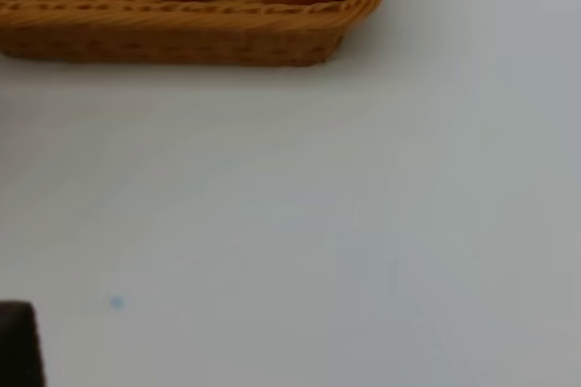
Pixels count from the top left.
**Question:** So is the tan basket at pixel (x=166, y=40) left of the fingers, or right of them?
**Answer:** left

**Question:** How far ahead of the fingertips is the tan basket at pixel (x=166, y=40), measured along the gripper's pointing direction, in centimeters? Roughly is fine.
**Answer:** 41

